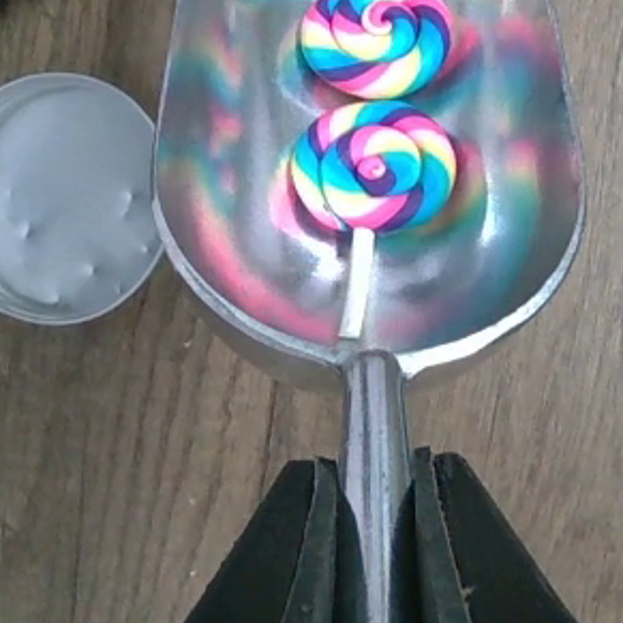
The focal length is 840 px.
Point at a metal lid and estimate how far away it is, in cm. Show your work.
Pixel: (43, 183)
Opposite edges: (39, 76), (53, 324)
Size in pixels = √((53 − 39)² + (324 − 76)²) = 248 px
Real size ≈ 8.7 cm
Depth = focal length × real size / size in pixels = 840 × 8.7 / 248 = 29.5 cm
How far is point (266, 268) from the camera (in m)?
0.106
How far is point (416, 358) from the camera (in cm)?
9.7
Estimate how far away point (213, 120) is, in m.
0.114
